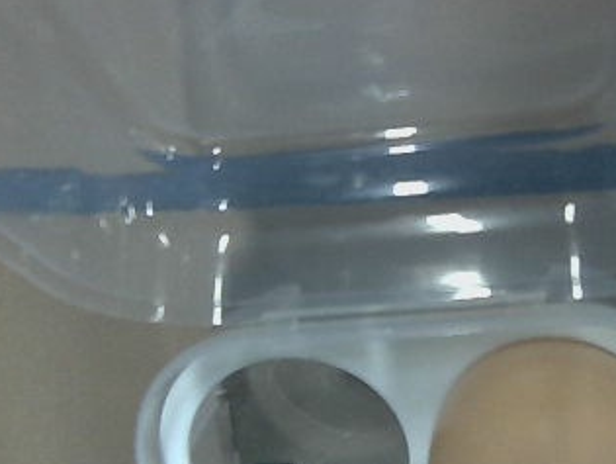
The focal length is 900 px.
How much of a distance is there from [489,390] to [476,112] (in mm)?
63

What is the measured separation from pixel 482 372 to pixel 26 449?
122mm

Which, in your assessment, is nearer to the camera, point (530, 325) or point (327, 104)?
point (530, 325)

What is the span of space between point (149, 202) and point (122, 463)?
6.1cm

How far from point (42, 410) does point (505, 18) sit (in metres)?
0.132

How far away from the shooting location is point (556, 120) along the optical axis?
0.171m

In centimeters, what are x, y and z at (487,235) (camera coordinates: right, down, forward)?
(3.6, 0.1, 17.8)

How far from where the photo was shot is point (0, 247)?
0.204 m

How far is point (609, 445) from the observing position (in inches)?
4.85

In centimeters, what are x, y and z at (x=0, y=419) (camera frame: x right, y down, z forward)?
(-6.8, 4.2, 21.5)

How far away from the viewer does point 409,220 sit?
0.182m

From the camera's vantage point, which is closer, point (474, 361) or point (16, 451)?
point (474, 361)

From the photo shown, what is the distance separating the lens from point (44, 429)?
0.698ft

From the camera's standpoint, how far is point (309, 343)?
0.496 ft

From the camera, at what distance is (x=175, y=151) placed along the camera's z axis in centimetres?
18.9

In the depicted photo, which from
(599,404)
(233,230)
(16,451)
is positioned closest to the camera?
(599,404)

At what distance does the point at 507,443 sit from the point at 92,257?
0.348ft

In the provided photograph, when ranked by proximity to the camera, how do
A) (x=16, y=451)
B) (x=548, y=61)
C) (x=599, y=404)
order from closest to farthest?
(x=599, y=404) → (x=548, y=61) → (x=16, y=451)

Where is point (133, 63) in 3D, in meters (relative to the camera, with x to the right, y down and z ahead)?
(-0.034, -0.034, 0.185)

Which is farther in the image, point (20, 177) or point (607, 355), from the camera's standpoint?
point (20, 177)

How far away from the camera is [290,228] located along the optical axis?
18.7 cm

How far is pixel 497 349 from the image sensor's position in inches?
5.50

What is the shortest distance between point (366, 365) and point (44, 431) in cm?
9.6
